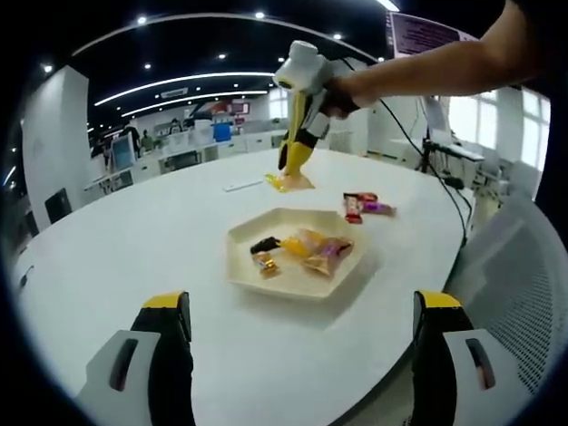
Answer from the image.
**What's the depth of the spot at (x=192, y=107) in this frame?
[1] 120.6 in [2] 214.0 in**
2

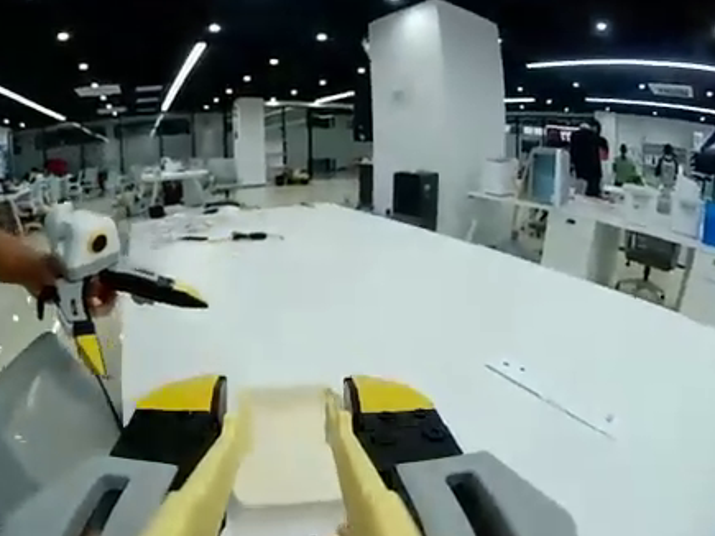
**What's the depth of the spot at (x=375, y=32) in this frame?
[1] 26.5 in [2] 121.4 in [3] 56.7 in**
2

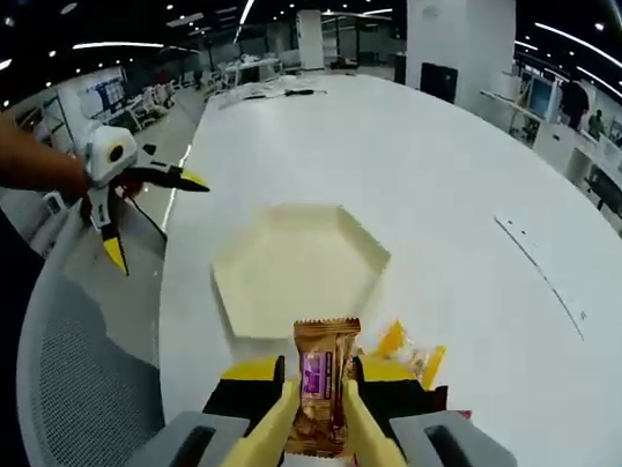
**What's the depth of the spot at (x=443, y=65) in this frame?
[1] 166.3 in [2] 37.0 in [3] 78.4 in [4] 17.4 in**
3

